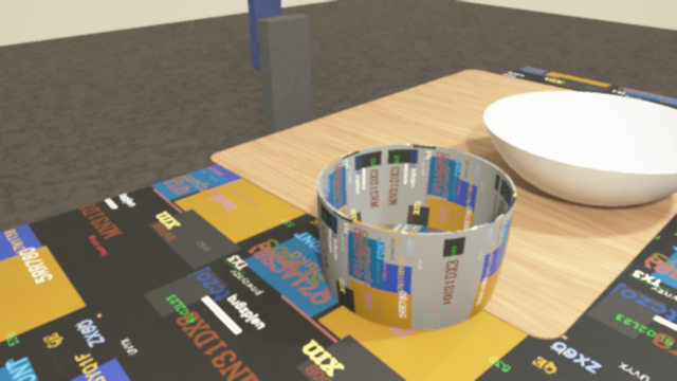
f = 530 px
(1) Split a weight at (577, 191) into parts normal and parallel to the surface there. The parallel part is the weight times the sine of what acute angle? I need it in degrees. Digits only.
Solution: 50
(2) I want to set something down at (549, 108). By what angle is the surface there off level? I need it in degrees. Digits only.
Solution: 60
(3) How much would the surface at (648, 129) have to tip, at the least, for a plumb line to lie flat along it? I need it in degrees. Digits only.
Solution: 33
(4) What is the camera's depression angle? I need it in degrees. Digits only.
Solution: 28
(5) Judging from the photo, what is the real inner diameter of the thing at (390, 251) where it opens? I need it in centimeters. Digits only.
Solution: 11
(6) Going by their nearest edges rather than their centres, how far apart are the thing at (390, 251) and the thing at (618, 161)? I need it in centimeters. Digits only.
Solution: 6
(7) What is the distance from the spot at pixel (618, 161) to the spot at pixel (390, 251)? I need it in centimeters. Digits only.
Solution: 30
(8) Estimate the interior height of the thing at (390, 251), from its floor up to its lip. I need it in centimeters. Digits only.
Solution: 6
